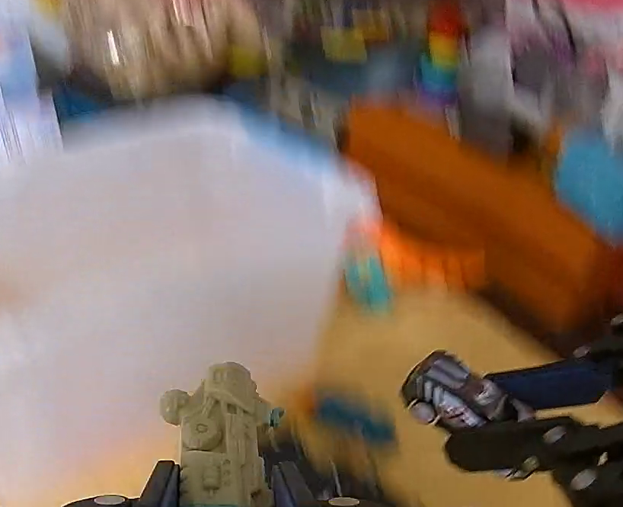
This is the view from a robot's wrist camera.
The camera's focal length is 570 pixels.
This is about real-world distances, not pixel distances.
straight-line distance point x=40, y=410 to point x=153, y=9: 475 mm
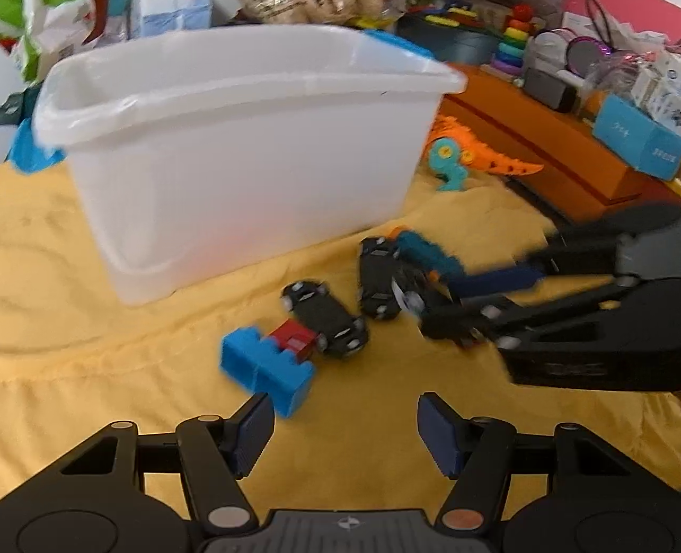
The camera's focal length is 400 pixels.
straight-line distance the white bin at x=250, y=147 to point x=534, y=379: 173 mm
